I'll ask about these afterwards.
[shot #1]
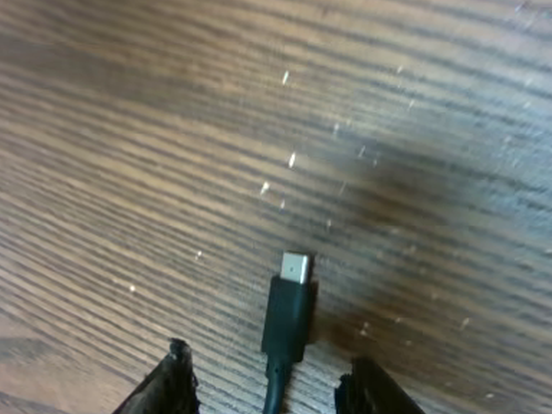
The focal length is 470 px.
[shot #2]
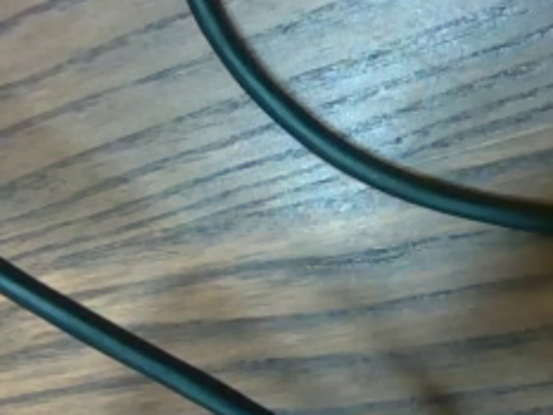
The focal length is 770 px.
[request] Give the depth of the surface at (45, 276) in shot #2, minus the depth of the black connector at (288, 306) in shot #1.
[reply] 26mm
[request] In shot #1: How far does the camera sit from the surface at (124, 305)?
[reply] 142mm
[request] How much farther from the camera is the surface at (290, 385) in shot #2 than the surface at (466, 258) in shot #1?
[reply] 22mm
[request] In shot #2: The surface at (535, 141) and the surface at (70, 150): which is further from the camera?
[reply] the surface at (70, 150)
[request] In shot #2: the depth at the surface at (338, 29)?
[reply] 128mm
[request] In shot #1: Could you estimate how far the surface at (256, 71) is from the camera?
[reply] 132mm
